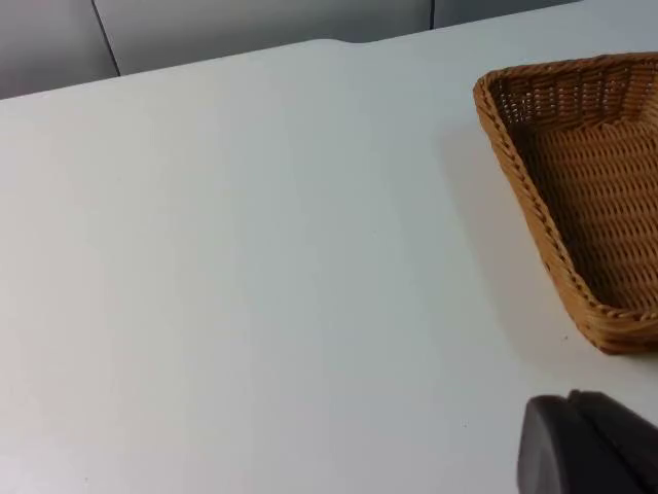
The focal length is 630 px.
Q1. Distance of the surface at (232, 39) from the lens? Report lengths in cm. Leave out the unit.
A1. 77.9

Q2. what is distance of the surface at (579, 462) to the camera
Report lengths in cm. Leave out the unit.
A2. 9.2

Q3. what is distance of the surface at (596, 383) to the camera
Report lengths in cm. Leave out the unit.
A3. 43.7

